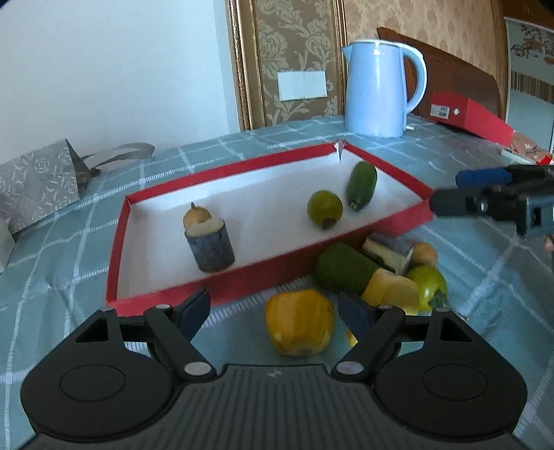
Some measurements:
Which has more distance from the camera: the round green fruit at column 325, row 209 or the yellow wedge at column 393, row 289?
round green fruit

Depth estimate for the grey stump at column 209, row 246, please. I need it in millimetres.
200

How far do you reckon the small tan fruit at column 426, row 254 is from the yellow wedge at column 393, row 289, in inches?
3.1

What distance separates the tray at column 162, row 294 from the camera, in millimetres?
156

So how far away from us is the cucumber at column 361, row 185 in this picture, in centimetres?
26.9

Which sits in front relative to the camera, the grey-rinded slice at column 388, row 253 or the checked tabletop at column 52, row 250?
grey-rinded slice

